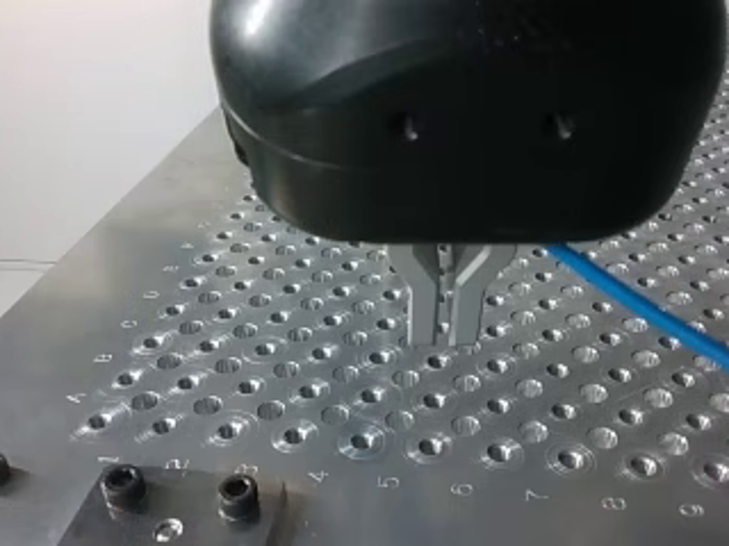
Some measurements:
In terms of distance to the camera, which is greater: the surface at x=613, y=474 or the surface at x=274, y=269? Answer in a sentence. The surface at x=274, y=269, it's more distant.
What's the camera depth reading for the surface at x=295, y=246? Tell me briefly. Maybe 30.5 cm.
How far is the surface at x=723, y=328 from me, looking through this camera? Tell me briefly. About 24.6 cm from the camera.
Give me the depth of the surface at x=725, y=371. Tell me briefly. Roughly 22.5 cm.
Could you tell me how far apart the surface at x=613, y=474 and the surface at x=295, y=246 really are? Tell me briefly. approx 16.7 cm
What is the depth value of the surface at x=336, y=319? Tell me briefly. About 25.7 cm.
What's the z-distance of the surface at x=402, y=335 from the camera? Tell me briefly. 24.7 cm, roughly.
